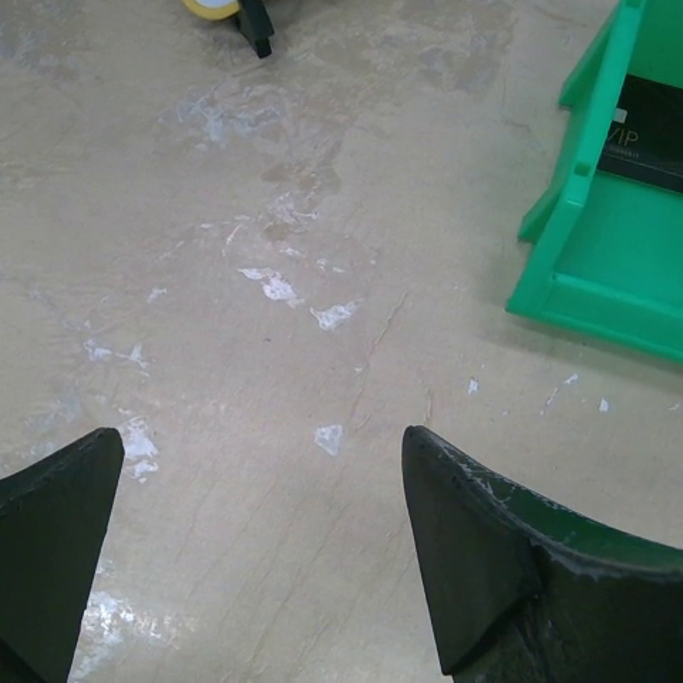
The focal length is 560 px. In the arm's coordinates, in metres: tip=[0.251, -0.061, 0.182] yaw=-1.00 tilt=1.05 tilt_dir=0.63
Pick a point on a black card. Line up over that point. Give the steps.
Black card: pixel (673, 135)
Spot straight below the gripper: (300, 454)
Error right in the picture: about 0.218 m
Error up in the picture: about 0.181 m
Picture right, in the arm's axes = (cos(yaw), sin(yaw)) = (cos(-1.00), sin(-1.00)) = (0.540, -0.841)
Picture up, in the arm's axes = (-sin(yaw), cos(yaw)) = (0.841, 0.540)
Move = error right * picture right + error up * picture up = 0.218 * (0.540, -0.841) + 0.181 * (0.841, 0.540) = (0.270, -0.086) m
Target = tip + move = (0.251, -0.061) + (0.270, -0.086) = (0.521, -0.147) m
Length of the move = sqrt(0.270^2 + (-0.086)^2) = 0.283 m
Lined up already (within 0.02 m)? 0.283 >= 0.02, so no
